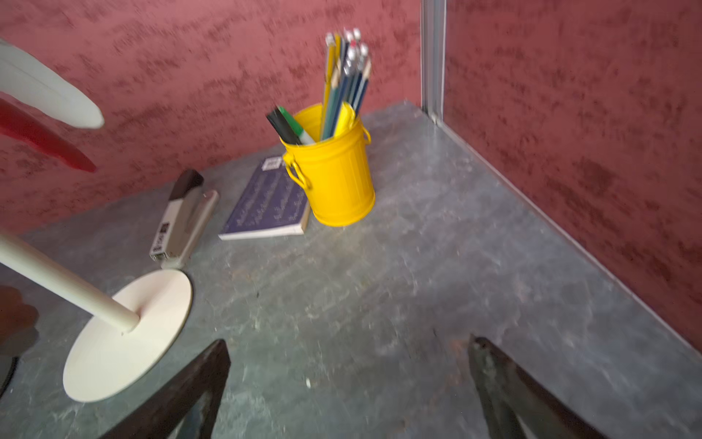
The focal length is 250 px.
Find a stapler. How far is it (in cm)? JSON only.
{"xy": [191, 203], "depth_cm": 37.9}
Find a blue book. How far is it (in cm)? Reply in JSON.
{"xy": [271, 209], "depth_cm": 37.0}
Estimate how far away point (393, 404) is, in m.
0.190
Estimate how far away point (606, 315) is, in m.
0.195
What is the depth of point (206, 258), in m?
0.347
